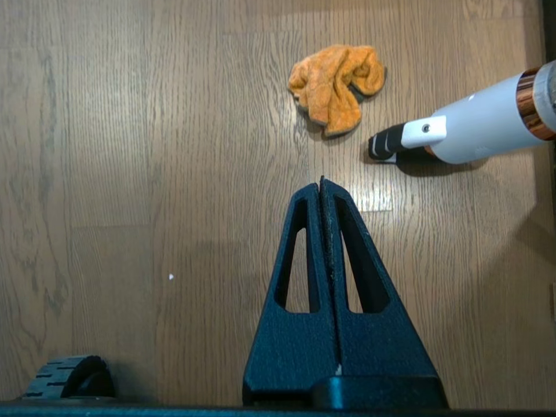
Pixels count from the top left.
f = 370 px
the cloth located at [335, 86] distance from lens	0.533 meters
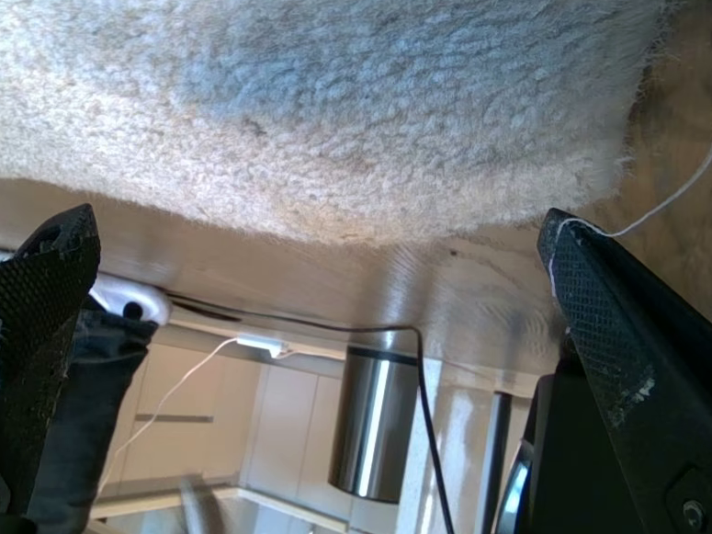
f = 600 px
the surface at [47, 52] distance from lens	0.144 meters
